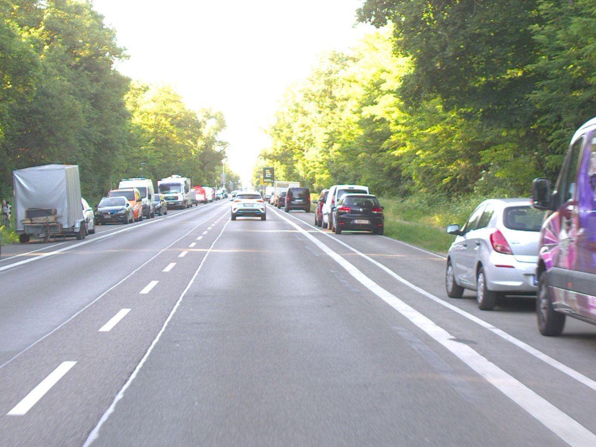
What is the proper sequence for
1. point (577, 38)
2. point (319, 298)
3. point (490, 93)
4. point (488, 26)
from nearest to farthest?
point (319, 298) → point (577, 38) → point (488, 26) → point (490, 93)

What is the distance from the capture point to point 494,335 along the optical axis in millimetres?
15949

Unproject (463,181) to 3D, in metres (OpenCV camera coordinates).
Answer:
(8.99, -2.28, 80.19)

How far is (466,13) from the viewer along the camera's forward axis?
4546 centimetres

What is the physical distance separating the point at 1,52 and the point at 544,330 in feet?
148

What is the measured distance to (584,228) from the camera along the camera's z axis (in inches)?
572

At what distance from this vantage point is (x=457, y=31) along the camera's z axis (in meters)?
45.5

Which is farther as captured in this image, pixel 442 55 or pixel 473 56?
pixel 473 56

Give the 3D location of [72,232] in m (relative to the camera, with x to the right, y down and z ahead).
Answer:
(-7.45, 0.28, 48.46)

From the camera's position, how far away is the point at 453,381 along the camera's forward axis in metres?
11.9

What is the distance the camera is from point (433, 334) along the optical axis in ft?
52.1

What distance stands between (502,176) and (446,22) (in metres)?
21.6

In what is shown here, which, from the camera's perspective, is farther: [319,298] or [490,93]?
[490,93]

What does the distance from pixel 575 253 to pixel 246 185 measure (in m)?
61.1

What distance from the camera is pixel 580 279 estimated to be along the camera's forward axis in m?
14.6

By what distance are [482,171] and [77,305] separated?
2123 inches

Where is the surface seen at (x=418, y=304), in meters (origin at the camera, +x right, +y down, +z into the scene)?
(1.68, 1.12, 20.57)

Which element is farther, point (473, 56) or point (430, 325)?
point (473, 56)

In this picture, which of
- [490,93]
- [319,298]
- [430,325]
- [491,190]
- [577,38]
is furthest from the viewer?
[491,190]

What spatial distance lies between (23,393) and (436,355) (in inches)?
176

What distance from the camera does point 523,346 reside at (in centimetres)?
1474

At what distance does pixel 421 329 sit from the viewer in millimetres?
16674

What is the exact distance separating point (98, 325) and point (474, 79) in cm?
3235
